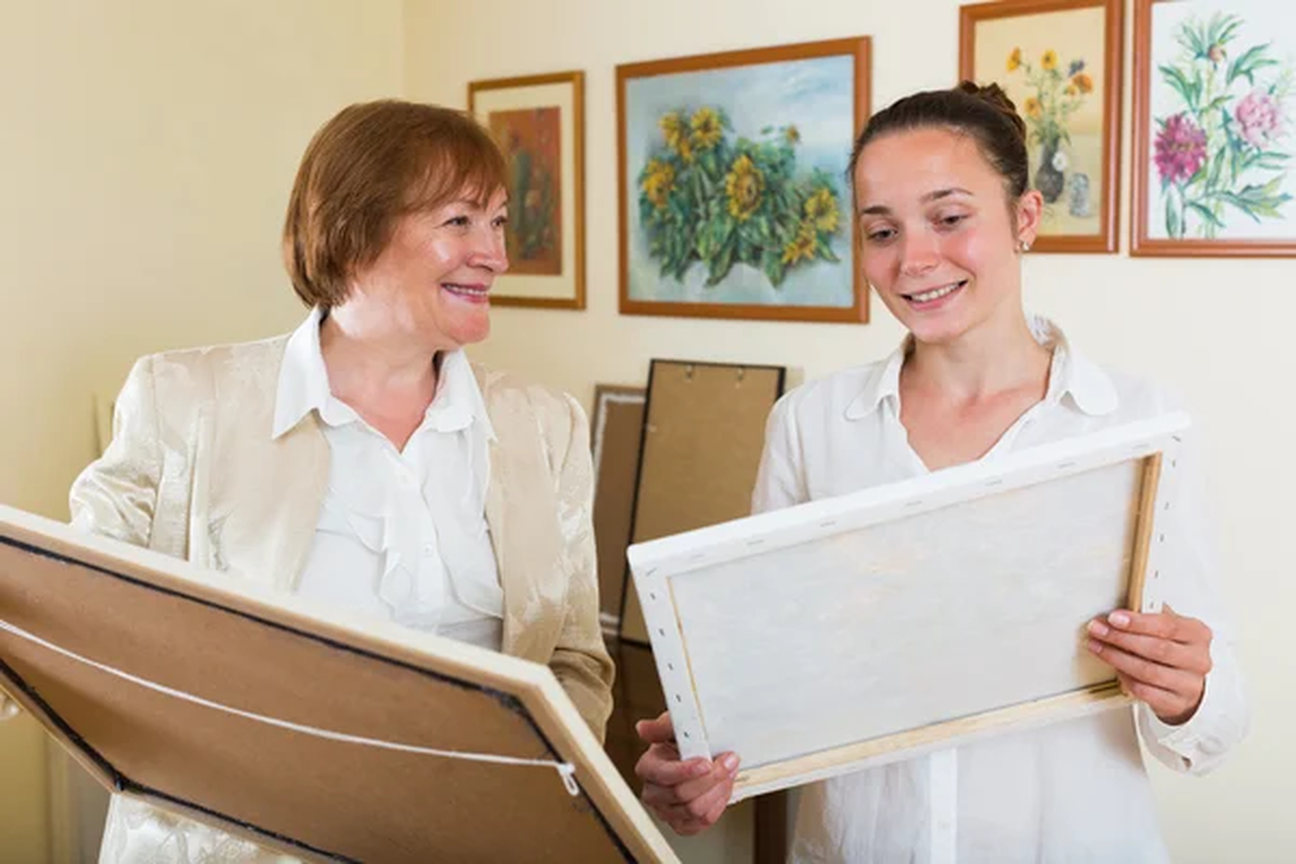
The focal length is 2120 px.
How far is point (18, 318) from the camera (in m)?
2.812
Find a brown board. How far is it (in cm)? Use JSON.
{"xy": [698, 452], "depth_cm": 306.0}
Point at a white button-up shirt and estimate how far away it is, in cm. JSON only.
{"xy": [400, 504], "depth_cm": 191.0}
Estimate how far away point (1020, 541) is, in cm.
156.6
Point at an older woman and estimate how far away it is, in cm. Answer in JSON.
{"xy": [370, 433], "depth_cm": 193.5}
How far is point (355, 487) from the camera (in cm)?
192.0
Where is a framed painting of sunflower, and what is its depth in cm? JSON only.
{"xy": [741, 184], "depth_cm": 303.2}
